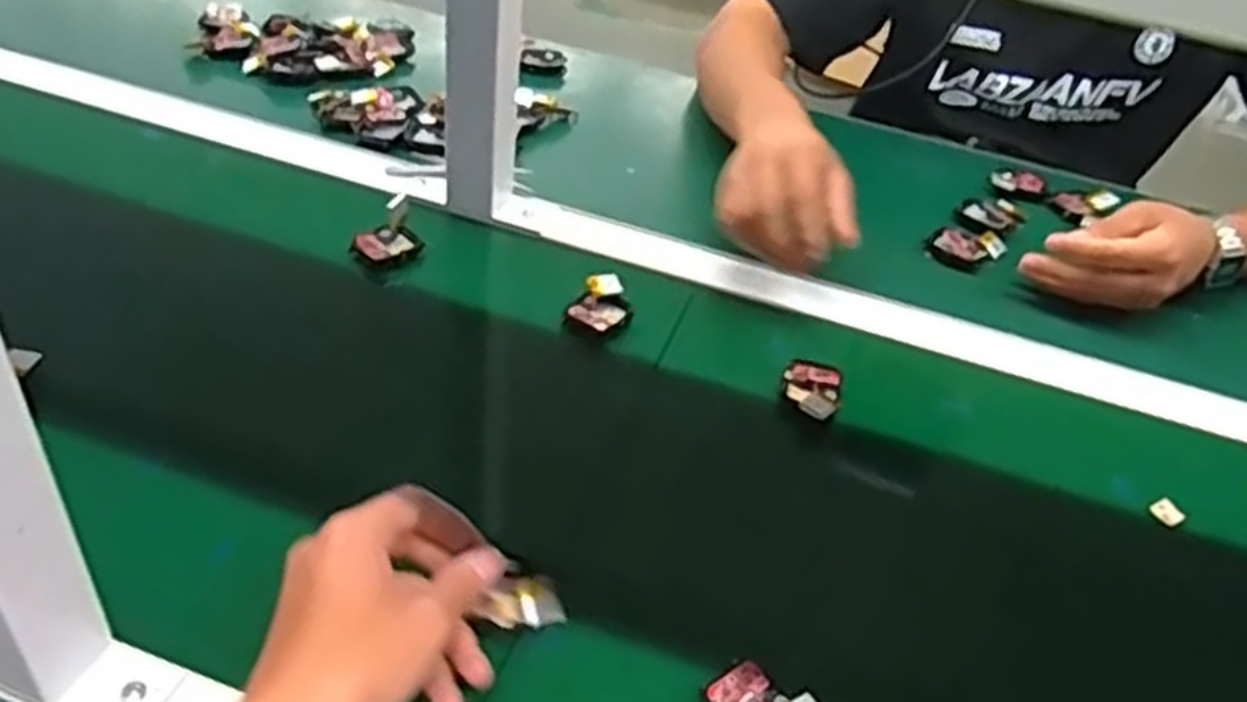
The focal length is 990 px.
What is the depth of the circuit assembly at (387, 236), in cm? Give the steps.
Opposite edges: (408, 195), (351, 252)
True size ≈ 5.7 cm
Apparent size = √((408 − 351)² + (252 − 195)²) = 81 px
Depth = focal length × true size ÷ apparent size = 990 × 5.7 ÷ 81 = 69.7 cm
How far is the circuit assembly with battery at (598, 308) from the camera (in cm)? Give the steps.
Opposite edges: (563, 314), (633, 314)
True size ≈ 4.8 cm
Apparent size = 633 − 563 = 70 px
Depth = focal length × true size ÷ apparent size = 990 × 4.8 ÷ 70 = 67.9 cm
